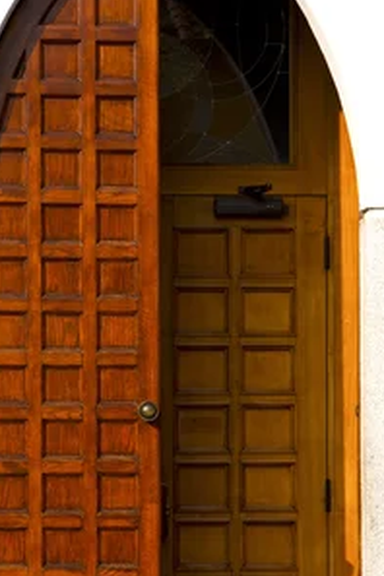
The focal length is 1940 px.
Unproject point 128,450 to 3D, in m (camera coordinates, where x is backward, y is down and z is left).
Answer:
(-7.04, 0.59, 0.23)

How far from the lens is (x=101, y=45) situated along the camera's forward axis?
7.09m

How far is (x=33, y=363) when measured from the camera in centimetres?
702

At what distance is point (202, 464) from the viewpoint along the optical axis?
26.1ft

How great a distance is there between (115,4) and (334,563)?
2471 millimetres

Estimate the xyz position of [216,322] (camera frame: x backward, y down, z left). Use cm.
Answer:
(-799, 14, -10)

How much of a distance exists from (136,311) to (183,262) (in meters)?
0.98

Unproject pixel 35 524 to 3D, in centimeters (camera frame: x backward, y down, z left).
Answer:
(-700, 85, 56)

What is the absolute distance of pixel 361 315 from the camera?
708 centimetres

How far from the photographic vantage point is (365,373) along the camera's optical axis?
23.1ft

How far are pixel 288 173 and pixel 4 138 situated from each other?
144 cm

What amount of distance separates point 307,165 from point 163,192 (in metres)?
0.60

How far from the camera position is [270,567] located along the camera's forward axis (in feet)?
26.1

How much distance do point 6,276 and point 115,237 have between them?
1.37 feet

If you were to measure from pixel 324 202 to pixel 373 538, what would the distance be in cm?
162

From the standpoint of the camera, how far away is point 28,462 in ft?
23.0

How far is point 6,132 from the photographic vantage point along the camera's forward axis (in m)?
7.05

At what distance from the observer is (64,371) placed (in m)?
7.05
